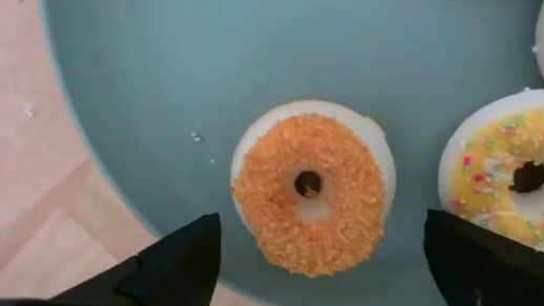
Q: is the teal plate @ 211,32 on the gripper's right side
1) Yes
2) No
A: 2) No
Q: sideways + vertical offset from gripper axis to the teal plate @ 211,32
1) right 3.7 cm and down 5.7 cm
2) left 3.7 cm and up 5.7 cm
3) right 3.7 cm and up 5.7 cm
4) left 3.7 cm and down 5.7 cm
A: 2) left 3.7 cm and up 5.7 cm
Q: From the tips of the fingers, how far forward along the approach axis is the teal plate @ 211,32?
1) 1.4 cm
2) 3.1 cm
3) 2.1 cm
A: 2) 3.1 cm
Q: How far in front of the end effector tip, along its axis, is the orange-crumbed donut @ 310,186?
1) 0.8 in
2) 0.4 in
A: 2) 0.4 in
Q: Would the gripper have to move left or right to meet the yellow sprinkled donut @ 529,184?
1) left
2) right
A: 2) right
